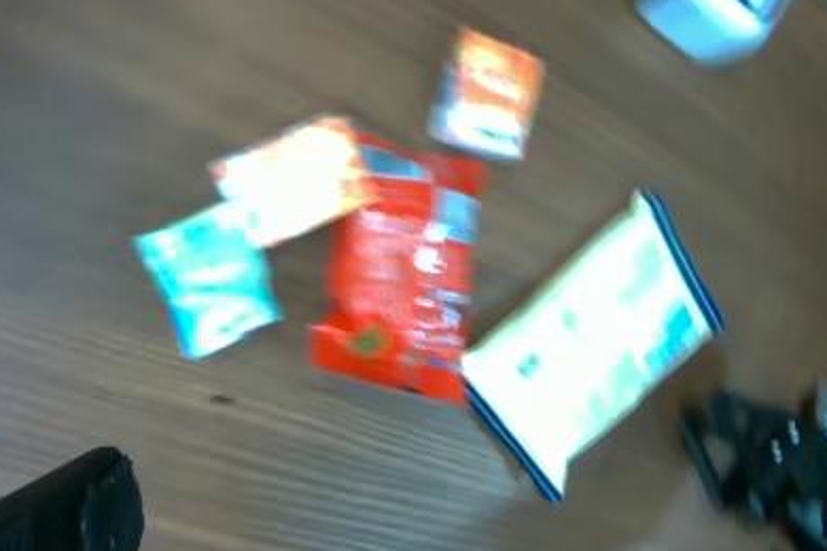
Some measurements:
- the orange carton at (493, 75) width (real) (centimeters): 6.2
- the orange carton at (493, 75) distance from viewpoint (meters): 0.453
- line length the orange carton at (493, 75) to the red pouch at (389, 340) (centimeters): 18.4
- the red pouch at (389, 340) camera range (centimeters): 41.0
